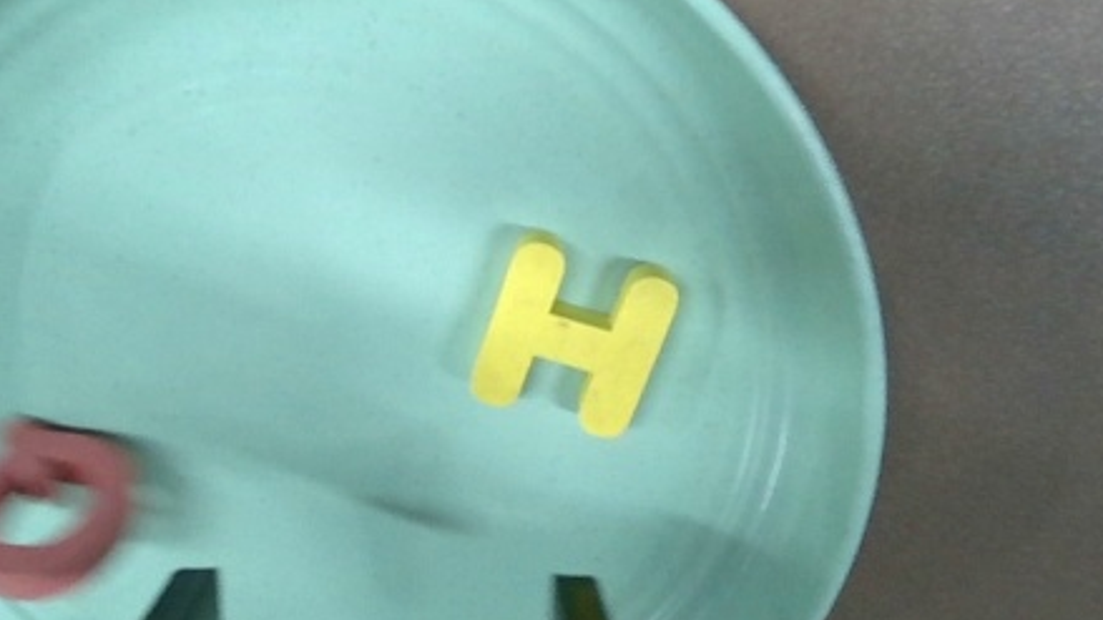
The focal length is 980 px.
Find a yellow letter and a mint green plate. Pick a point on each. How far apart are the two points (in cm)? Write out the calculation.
Yellow letter: at (614, 347), depth ≈ 16.9 cm
Mint green plate: at (167, 134), depth ≈ 17.2 cm
Offset across the image ≈ 8.7 cm
Depth offset = 17.2 − 16.9 = 0.3 cm
Straight-line distance = √(offset across the image² + depth offset²) = √(8.7² + 0.3²) = 8.7 cm
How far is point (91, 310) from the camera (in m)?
0.185
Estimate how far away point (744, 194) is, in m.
0.157
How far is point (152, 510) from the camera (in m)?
0.200
